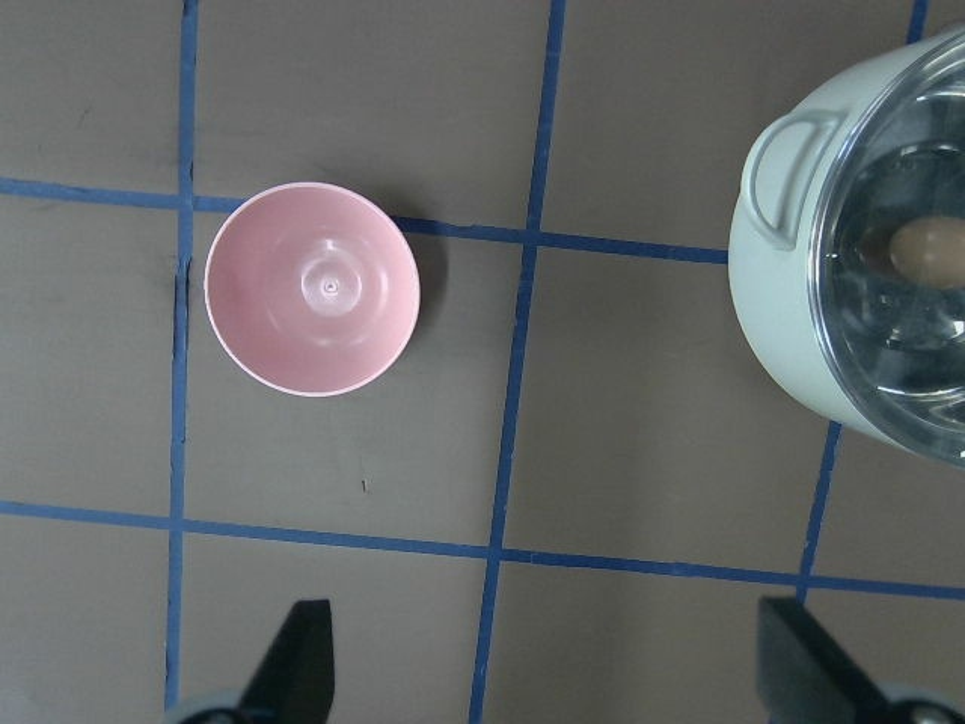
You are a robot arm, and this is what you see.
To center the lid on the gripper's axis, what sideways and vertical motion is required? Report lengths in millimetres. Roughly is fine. 242mm to the right; 117mm up
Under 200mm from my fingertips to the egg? nope
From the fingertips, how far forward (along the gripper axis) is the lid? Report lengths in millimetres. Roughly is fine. 291mm
